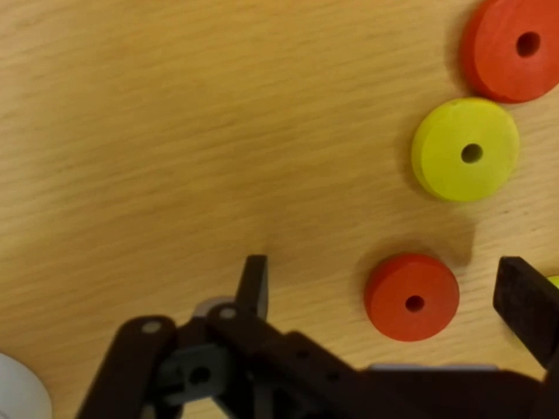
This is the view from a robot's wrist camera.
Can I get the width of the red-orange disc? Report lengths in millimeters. 37 mm
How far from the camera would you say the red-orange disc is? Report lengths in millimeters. 164 mm
